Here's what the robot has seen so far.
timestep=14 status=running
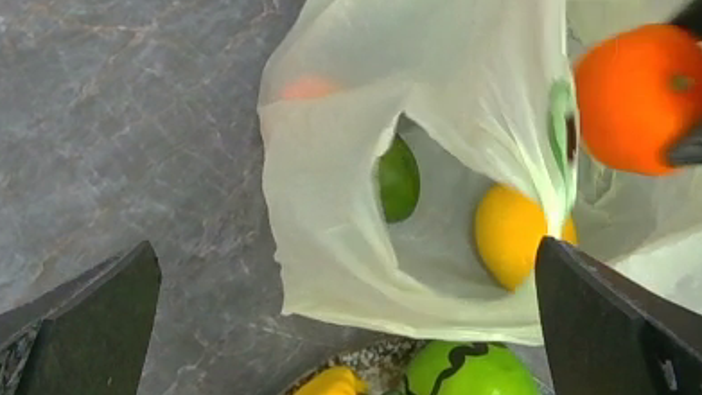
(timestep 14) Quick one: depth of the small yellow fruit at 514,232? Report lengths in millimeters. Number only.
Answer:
475
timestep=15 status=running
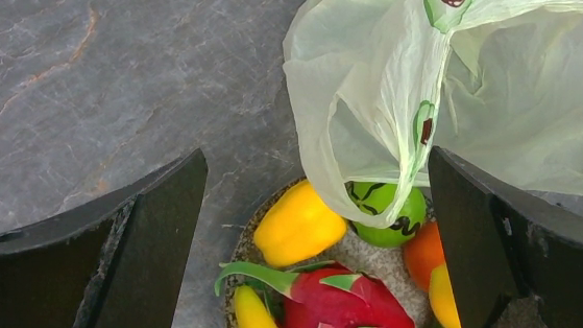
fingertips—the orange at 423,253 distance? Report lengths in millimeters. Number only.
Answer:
313
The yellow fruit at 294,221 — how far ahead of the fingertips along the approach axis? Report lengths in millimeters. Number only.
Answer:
81
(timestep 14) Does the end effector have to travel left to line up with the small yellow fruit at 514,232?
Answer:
No
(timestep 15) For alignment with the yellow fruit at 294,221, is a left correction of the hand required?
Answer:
Yes
